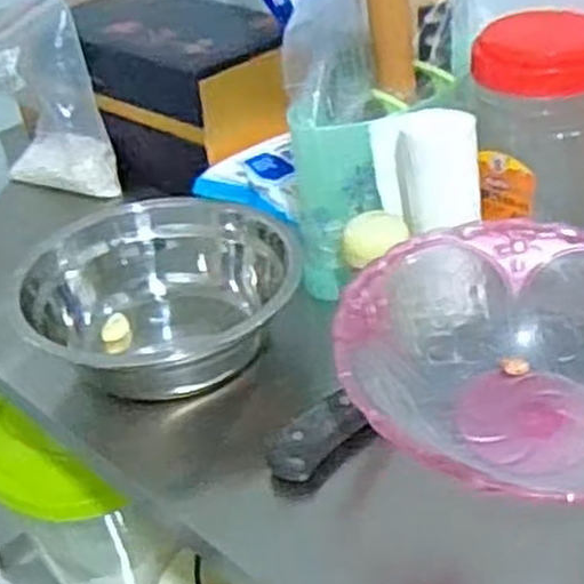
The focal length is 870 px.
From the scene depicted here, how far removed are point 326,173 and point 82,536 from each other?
1.881 ft

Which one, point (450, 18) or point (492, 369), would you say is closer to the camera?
point (492, 369)

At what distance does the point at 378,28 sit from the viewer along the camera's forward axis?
60.5cm

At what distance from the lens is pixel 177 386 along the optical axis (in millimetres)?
621

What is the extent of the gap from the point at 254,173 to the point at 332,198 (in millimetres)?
132

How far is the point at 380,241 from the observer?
0.585 meters

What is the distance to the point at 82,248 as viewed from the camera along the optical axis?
603 mm

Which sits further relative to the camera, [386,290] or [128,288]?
[128,288]

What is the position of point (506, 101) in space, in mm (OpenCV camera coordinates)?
(144, -125, 602)

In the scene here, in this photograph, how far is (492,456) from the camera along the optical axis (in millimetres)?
506

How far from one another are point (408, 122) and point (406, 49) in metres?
0.063

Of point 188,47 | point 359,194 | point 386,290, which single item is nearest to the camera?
point 386,290

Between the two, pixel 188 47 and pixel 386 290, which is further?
pixel 188 47

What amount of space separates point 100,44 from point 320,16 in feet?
0.884

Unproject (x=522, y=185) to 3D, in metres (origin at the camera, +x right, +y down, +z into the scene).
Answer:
(0.154, -0.069, 0.592)

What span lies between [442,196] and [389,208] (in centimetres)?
4.4

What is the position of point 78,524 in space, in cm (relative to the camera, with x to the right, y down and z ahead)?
(-24.1, 26.2, 96.2)

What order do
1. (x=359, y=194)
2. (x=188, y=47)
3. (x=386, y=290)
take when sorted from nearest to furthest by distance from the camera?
(x=386, y=290), (x=359, y=194), (x=188, y=47)

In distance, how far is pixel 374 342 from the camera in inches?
20.25

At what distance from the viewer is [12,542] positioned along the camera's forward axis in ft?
3.580

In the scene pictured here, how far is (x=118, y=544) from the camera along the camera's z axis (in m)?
0.968

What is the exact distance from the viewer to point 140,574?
0.997 m

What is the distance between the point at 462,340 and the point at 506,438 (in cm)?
7.8
